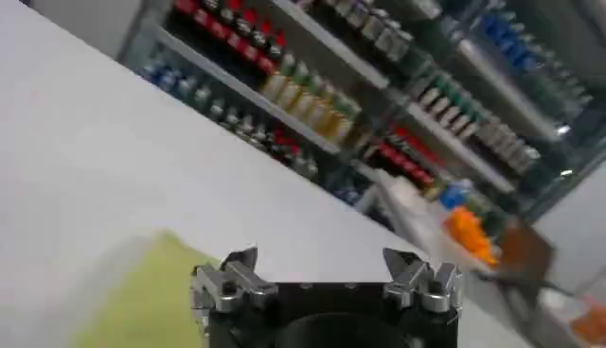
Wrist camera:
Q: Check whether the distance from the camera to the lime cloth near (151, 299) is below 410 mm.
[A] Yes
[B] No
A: [A]
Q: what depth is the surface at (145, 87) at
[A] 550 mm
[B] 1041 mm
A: [A]
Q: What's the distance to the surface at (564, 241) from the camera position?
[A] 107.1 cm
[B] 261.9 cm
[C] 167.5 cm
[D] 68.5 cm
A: [B]
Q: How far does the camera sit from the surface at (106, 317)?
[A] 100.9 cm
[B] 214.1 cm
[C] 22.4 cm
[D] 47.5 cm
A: [C]
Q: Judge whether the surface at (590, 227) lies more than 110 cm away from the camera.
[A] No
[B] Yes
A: [B]
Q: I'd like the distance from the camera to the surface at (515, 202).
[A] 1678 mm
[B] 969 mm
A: [A]
